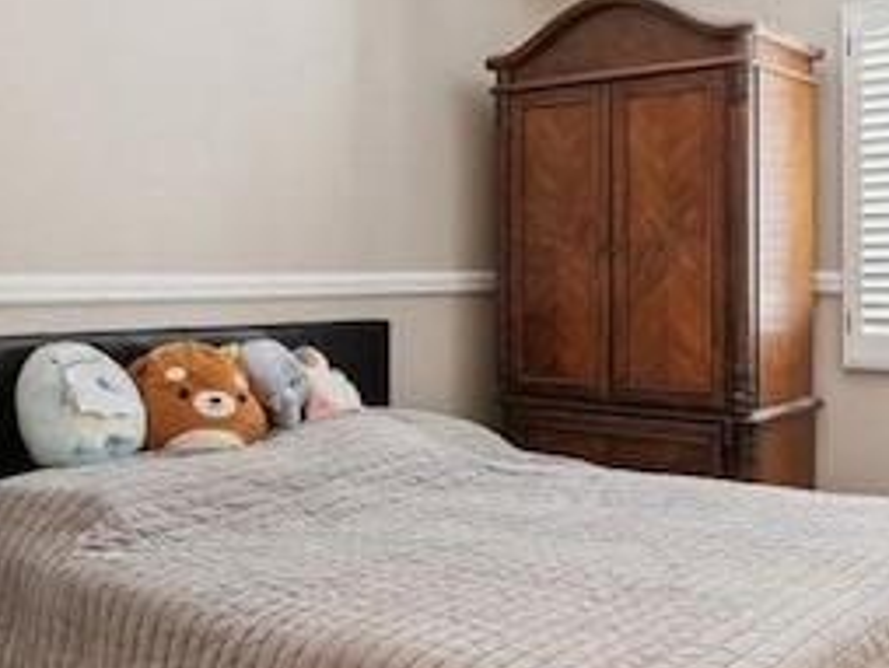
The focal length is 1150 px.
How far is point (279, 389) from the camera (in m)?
3.182
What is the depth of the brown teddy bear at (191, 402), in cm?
297.9
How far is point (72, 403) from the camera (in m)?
2.797
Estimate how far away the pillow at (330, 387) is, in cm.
338.9
